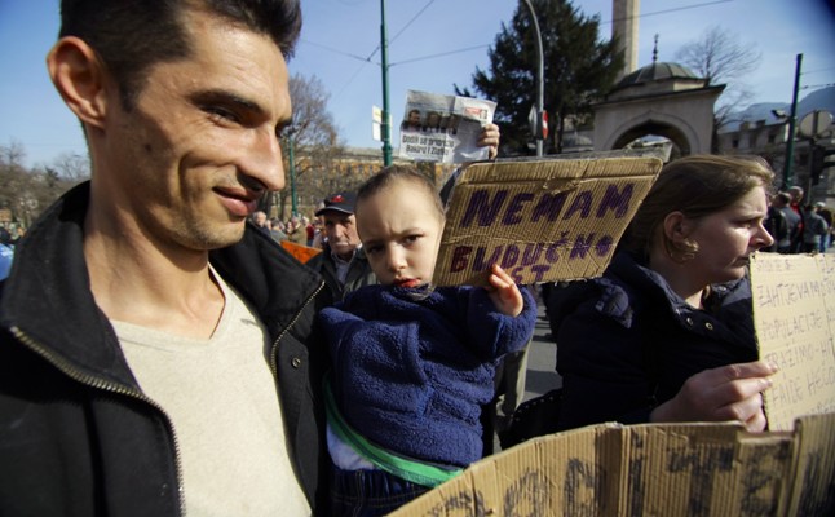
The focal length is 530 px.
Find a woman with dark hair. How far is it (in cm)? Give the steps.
Position in the image: (672, 305)
Endpoints: (621, 422), (739, 158)
Apparent size = sqrt((739 - 621)^2 + (422 - 158)^2) = 289 px
Physical size: about 57.5 cm
Depth = focal length * physical size / apparent size = 530 * 57.5 / 289 = 105.4 cm
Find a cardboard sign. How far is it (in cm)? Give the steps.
Position in the image: (539, 217)
Endpoints: (441, 246), (653, 181)
Apparent size = sqrt((653 - 441)^2 + (246 - 181)^2) = 222 px
Physical size: about 38.3 cm
Depth = focal length * physical size / apparent size = 530 * 38.3 / 222 = 91.4 cm
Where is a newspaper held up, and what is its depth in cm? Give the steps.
Position in the image: (443, 127)
Endpoints: (401, 131), (491, 122)
Apparent size = sqrt((491 - 401)^2 + (131 - 122)^2) = 90 px
Physical size: about 34.2 cm
Depth = focal length * physical size / apparent size = 530 * 34.2 / 90 = 201.4 cm
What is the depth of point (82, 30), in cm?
90.6
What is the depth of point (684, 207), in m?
1.101
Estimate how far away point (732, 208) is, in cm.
107.8
